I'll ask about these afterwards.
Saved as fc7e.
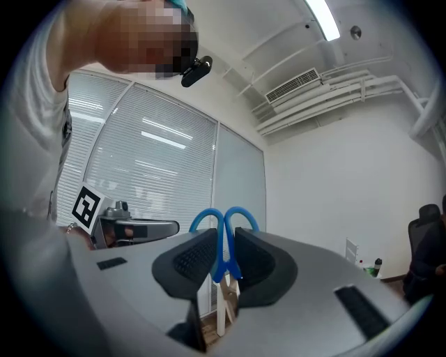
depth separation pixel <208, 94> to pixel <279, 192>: 0.49 m
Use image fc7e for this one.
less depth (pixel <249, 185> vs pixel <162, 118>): pixel <162, 118>
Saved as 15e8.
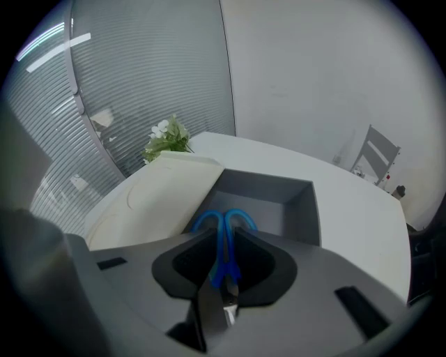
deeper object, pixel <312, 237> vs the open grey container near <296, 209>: the open grey container near <296, 209>
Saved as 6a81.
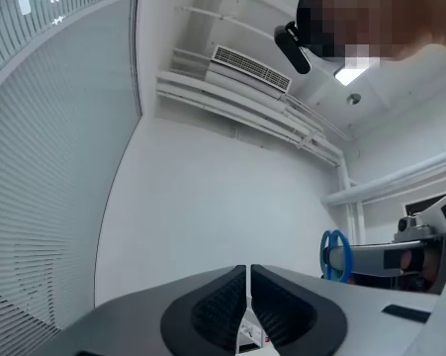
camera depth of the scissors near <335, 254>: 0.13 m
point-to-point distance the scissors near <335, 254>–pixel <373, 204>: 2.56 m
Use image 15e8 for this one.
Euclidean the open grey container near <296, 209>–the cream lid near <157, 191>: 0.20 m
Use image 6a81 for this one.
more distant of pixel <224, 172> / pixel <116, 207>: pixel <224, 172>
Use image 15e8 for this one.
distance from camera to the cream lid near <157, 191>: 0.13 m
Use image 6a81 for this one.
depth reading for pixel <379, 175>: 1.50 m
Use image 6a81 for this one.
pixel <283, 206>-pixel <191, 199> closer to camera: pixel <191, 199>
